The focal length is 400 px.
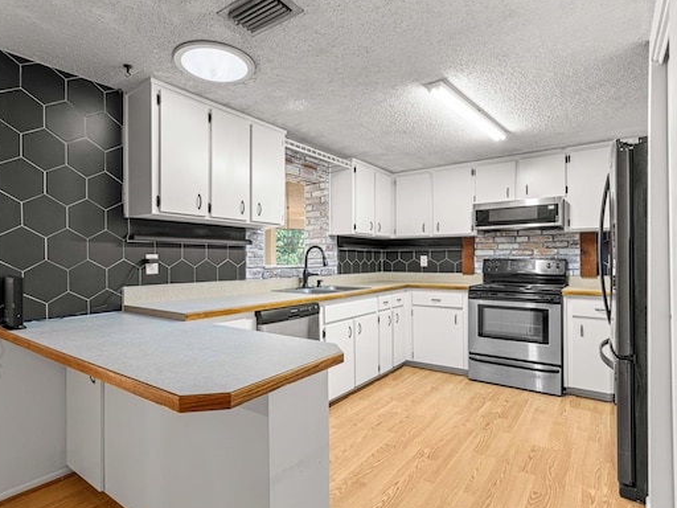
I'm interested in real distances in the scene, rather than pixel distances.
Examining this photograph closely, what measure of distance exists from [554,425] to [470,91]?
91.8 inches

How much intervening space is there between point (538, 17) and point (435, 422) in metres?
2.48

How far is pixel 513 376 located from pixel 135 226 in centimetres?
334

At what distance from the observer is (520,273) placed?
13.7 feet

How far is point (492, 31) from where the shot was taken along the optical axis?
1.85m

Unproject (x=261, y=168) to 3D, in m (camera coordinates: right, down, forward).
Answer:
(-0.58, -0.63, 2.93)

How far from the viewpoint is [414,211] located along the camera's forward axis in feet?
15.2

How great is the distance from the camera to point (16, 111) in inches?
77.3

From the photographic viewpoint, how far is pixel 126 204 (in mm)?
2389

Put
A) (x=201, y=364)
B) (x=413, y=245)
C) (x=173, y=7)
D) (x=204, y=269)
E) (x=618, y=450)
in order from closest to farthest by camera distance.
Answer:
(x=201, y=364), (x=173, y=7), (x=618, y=450), (x=204, y=269), (x=413, y=245)

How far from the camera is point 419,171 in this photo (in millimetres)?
4620

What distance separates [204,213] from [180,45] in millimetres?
985

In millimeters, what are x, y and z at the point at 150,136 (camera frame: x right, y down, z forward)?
(-1093, -677, 2251)

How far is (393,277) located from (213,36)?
3.79 meters

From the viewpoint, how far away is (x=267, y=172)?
2988mm

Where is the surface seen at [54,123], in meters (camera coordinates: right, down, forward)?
(-1.56, -0.71, 2.11)

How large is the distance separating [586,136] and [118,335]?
150 inches

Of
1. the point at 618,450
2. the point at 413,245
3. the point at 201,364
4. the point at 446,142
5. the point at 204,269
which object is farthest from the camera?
the point at 413,245

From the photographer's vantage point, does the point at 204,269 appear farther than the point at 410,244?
No

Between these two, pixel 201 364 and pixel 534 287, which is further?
pixel 534 287

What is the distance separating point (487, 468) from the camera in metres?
2.26

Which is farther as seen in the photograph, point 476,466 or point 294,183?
point 294,183

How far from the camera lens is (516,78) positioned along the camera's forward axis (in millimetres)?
2347
